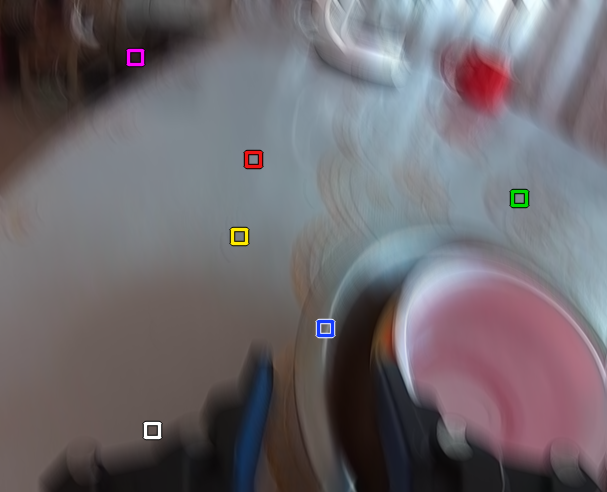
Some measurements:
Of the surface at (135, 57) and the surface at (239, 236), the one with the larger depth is the surface at (135, 57).
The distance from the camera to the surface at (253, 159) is 27.4 cm.
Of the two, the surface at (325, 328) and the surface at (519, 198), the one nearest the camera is the surface at (325, 328).
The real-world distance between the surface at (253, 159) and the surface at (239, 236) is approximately 8.4 cm.
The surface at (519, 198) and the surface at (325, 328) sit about 33.7 cm from each other.
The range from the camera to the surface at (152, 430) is 13.0 cm.
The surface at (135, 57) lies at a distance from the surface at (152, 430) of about 210.1 cm.
